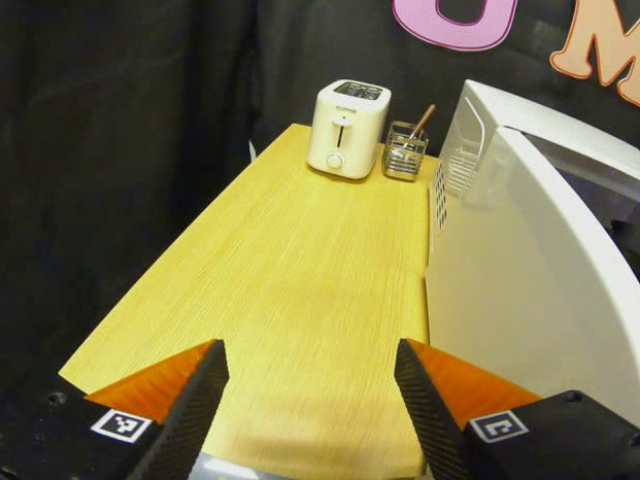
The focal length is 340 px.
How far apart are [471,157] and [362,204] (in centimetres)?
22.0

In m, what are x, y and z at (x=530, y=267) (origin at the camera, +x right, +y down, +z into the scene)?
(0.141, 0.025, 0.189)

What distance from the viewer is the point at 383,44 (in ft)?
2.03

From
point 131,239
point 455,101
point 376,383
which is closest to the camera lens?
point 376,383

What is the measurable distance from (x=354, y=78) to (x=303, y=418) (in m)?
0.76

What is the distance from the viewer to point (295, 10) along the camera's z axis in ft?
1.91

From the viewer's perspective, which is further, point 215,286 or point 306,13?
point 306,13

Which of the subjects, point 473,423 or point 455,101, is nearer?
point 473,423

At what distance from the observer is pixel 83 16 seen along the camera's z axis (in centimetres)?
23.0

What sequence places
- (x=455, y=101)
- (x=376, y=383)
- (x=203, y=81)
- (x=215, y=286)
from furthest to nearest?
1. (x=455, y=101)
2. (x=203, y=81)
3. (x=215, y=286)
4. (x=376, y=383)

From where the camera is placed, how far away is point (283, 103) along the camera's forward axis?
753 mm

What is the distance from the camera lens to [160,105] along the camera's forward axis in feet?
1.41

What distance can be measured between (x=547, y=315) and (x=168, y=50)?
58.1cm

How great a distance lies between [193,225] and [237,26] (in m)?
0.52

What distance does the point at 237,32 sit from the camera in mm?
569

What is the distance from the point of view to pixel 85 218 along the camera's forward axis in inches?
14.82

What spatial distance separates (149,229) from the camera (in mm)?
516

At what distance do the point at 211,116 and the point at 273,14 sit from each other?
318 mm

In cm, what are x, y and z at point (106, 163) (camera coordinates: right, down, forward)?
(-30.1, -11.4, 38.1)

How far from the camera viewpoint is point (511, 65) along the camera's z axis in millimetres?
537

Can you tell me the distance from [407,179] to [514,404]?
1.965ft

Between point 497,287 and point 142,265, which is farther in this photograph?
point 142,265

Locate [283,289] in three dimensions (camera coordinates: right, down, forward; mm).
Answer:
(-40, 65, 368)
